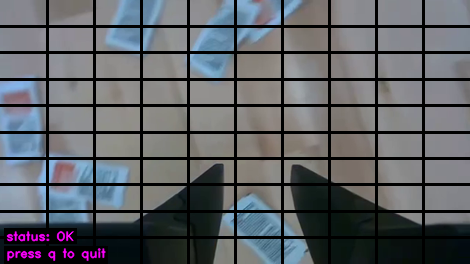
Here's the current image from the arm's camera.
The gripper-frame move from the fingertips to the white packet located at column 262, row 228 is 0.01 meters to the right, 0.07 meters down and 0.04 meters forward.
